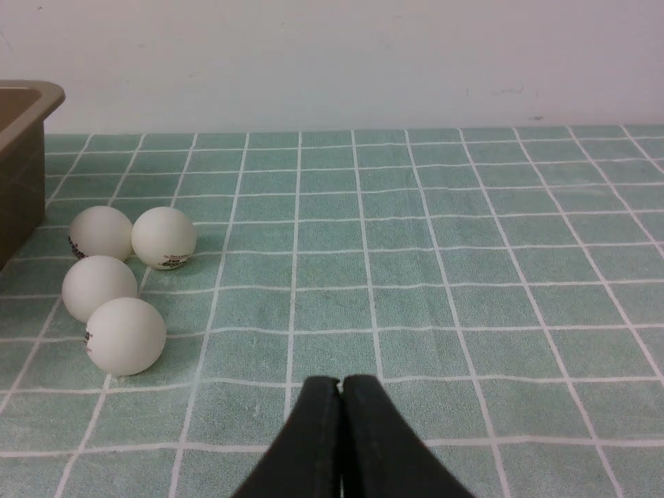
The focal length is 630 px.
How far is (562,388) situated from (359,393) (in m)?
0.254

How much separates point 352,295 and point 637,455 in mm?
175

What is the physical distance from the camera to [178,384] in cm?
33.3

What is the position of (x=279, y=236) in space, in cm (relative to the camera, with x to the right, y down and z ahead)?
(-3.8, -0.9, 44.8)

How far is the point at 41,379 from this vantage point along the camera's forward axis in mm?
339

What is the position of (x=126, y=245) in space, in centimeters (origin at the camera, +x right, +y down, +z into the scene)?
(-13.5, -0.2, 41.1)

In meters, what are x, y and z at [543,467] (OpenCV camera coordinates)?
(0.096, 0.099, 0.287)

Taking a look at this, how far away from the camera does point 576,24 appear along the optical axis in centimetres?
54.8

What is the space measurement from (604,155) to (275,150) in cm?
28.2

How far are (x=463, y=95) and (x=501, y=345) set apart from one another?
30.5cm

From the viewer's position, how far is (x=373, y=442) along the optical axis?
0.089 metres

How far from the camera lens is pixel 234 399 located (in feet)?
1.060

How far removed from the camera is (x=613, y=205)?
1.550ft

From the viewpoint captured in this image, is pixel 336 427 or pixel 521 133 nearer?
pixel 336 427

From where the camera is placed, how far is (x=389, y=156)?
1.801 feet

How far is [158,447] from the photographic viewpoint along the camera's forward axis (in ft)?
0.982

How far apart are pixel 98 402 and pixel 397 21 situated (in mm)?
396

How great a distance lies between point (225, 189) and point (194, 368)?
0.657 ft

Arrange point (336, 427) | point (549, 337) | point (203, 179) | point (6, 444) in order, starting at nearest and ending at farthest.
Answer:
1. point (336, 427)
2. point (6, 444)
3. point (549, 337)
4. point (203, 179)

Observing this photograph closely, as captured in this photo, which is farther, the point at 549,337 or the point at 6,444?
the point at 549,337

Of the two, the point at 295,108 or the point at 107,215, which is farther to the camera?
the point at 295,108

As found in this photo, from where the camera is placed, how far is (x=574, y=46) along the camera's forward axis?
1.832ft

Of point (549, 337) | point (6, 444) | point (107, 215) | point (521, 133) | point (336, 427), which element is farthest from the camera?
point (521, 133)
